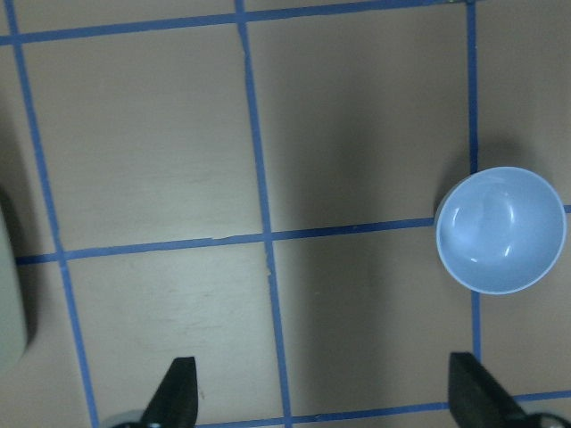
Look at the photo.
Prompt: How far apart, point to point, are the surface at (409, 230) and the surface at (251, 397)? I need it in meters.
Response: 0.288 metres

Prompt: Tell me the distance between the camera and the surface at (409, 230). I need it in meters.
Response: 0.485 metres

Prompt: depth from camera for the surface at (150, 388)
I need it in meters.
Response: 0.524 metres

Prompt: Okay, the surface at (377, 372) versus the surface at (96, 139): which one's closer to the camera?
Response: the surface at (96, 139)

